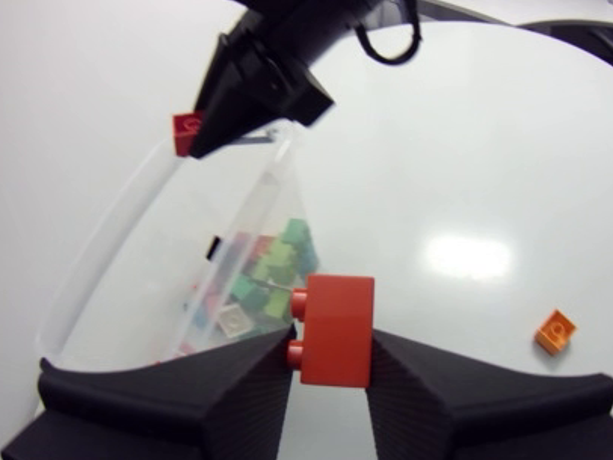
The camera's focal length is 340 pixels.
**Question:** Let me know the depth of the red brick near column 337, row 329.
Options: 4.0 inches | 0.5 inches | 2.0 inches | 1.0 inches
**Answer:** 4.0 inches

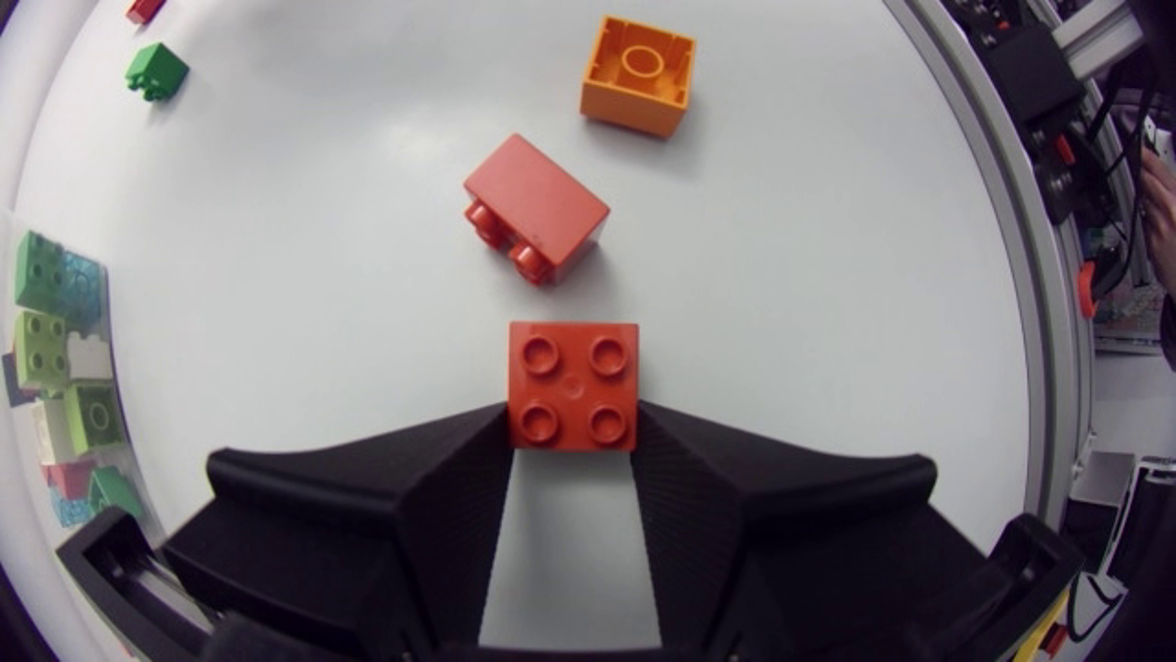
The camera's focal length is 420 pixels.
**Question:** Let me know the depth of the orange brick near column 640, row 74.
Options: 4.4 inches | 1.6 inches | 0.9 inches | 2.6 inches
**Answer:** 4.4 inches

